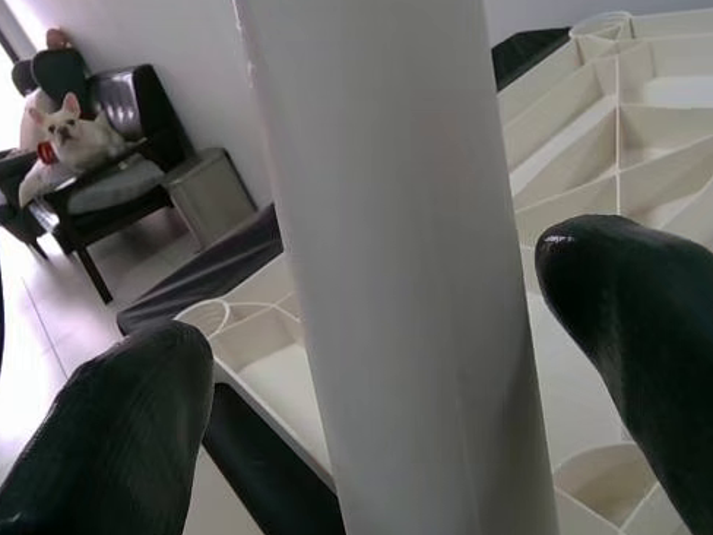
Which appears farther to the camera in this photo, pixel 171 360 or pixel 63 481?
pixel 171 360

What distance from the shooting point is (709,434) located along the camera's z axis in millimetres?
67

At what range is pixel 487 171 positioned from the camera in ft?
0.278

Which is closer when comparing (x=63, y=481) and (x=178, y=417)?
(x=63, y=481)

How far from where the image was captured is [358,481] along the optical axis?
0.090 metres

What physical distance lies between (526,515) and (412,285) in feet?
0.127

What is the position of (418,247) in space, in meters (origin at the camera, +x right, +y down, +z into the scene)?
(0.008, -0.003, 0.080)

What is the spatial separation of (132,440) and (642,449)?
66mm

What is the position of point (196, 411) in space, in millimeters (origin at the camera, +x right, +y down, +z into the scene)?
(-25, 22, 90)

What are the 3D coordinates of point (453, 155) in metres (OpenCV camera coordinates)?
(0.013, -0.015, 0.080)

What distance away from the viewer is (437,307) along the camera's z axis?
0.082 meters

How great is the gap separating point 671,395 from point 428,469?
0.107 ft

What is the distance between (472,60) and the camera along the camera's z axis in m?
0.082

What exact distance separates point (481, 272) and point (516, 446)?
26 millimetres

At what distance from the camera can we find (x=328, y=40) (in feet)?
0.246

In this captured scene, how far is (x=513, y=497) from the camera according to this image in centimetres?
8.8

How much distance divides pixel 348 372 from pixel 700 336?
0.044 meters

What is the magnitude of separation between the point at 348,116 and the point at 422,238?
0.019 metres

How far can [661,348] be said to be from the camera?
7.2cm

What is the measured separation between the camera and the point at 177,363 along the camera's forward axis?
8.6cm
